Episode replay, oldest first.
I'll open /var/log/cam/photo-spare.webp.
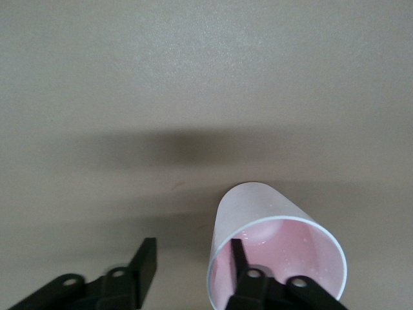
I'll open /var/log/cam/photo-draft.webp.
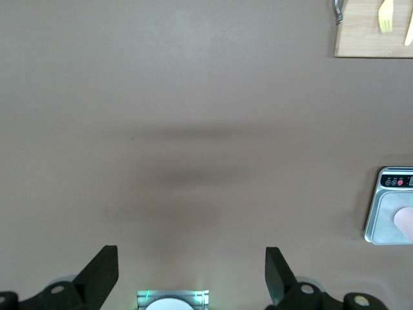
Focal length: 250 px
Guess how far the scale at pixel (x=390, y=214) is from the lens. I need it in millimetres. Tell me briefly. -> The range from the camera to the scale at pixel (x=390, y=214) is 597 mm.
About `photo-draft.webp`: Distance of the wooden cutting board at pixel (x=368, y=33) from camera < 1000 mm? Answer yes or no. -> yes
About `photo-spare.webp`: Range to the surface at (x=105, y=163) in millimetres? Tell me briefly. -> The distance from the camera to the surface at (x=105, y=163) is 200 mm.
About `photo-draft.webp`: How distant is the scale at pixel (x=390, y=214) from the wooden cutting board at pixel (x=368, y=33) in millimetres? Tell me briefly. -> The wooden cutting board at pixel (x=368, y=33) and the scale at pixel (x=390, y=214) are 415 mm apart.
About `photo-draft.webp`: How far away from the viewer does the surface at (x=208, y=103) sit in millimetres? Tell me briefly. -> The range from the camera to the surface at (x=208, y=103) is 525 mm.
